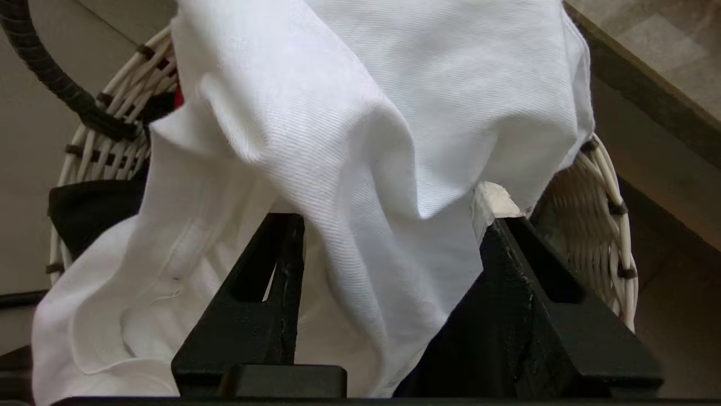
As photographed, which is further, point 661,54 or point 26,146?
point 26,146

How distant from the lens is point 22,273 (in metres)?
0.549

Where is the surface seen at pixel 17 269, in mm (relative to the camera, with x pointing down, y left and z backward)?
(95, 519, -548)

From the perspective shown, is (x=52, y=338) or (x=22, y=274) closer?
(x=52, y=338)

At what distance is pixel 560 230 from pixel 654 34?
158mm

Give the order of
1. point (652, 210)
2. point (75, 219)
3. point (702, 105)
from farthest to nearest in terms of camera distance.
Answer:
point (652, 210), point (702, 105), point (75, 219)

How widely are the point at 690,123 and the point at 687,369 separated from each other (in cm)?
42.3

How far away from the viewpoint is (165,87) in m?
0.222

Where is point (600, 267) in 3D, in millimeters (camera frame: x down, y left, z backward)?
(37, -143, -217)

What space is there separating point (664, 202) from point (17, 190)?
883 mm

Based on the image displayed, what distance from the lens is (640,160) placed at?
39.1 centimetres

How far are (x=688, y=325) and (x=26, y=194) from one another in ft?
3.200

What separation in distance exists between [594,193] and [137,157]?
0.939 feet

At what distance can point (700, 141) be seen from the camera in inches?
11.59

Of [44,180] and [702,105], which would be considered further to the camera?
[44,180]

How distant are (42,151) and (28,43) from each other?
0.485m

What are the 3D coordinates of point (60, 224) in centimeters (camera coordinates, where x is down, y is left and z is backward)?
(1.0, 17.1, -20.6)

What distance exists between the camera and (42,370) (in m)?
0.170

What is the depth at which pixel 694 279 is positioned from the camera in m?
0.498

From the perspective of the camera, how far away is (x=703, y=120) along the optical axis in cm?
27.1

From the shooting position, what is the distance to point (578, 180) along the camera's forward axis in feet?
0.737

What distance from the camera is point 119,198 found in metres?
0.210

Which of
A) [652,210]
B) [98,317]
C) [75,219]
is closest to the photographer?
[98,317]
